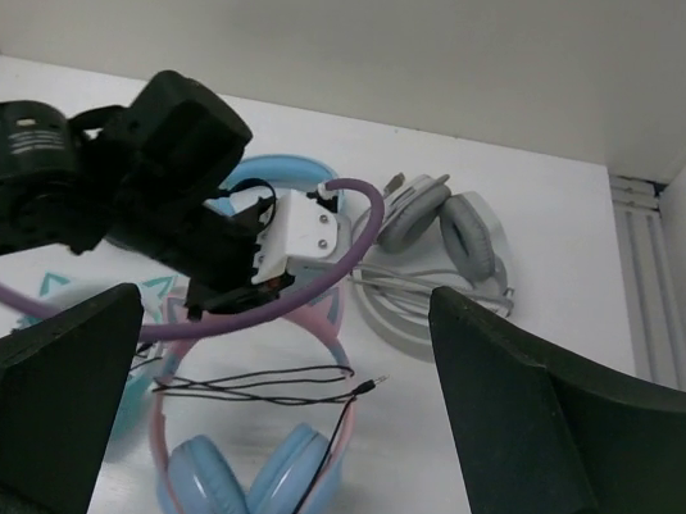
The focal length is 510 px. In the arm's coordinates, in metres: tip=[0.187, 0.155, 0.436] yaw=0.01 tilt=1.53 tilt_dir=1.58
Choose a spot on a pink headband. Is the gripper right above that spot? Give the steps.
Pink headband: pixel (307, 318)
Where the gripper would land: (306, 481)
Error right in the image ~ -0.001 m
Error up in the image ~ 0.143 m
Image right, in the arm's axes = (cos(yaw), sin(yaw)) = (cos(0.01), sin(0.01)) = (1.000, 0.010)
Image up, in the arm's axes = (-sin(yaw), cos(yaw)) = (-0.010, 1.000)
Move = error right * image right + error up * image up = -0.001 * (1.000, 0.010) + 0.143 * (-0.010, 1.000) = (-0.002, 0.143) m
Target = tip + move = (0.187, 0.155) + (-0.002, 0.143) = (0.185, 0.298) m
Distance to move = sqrt((-0.002)**2 + 0.143**2) = 0.143 m
Lined up (within 0.02 m)? 0.143 >= 0.02, so no
